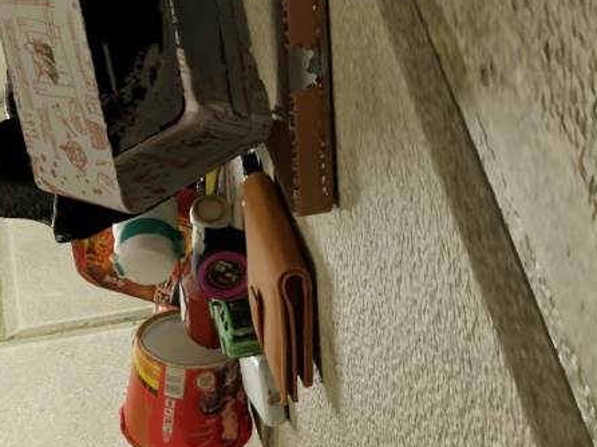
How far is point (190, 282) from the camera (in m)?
1.081
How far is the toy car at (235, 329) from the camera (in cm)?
100.9
